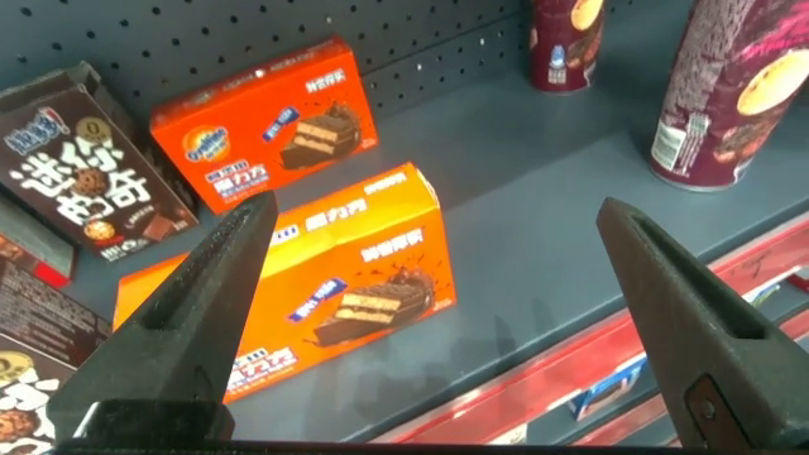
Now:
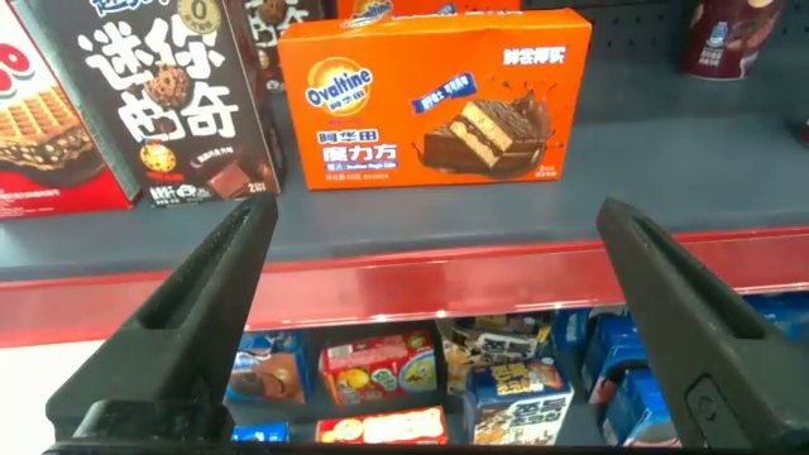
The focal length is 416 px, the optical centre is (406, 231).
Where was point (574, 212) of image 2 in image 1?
[479, 347]
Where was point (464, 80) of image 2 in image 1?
[332, 284]
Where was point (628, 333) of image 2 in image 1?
hidden
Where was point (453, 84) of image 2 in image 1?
[322, 289]
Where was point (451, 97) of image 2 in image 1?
[325, 299]
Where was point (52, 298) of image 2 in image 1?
out of view
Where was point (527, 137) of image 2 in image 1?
[413, 294]
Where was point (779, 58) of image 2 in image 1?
[614, 41]
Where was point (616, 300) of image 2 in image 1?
[538, 412]
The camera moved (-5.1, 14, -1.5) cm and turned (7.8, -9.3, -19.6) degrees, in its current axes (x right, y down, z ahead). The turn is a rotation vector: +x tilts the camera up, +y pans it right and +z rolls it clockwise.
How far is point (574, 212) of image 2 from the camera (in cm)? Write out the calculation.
Same point in image 1: (479, 347)
Lens distortion: small
With the camera's turn undone = (479, 347) rotated by (-7.8, 9.3, 19.6) degrees = (498, 447)
Parallax in y = 447 - 212 = 235 px
Pixels from centre = 447 - 231 = 216 px
Depth = (focal length * move down - pixels from centre * move ahead) / parallax = (416 * 14 - 216 * (-1.5)) / 235 = (5824 - (-324)) / 235 = 6148 / 235 = 26.2 cm
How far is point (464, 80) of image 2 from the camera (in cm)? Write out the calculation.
Same point in image 1: (332, 284)
Lens distortion: small
With the camera's turn undone = (332, 284) rotated by (-7.8, 9.3, 19.6) degrees = (375, 323)
Parallax in y = 323 - 80 = 243 px
Pixels from centre = 323 - 231 = 92 px
Depth = (focal length * move down - pixels from centre * move ahead) / parallax = (416 * 14 - 92 * (-1.5)) / 243 = (5824 - (-138)) / 243 = 5962 / 243 = 24.5 cm
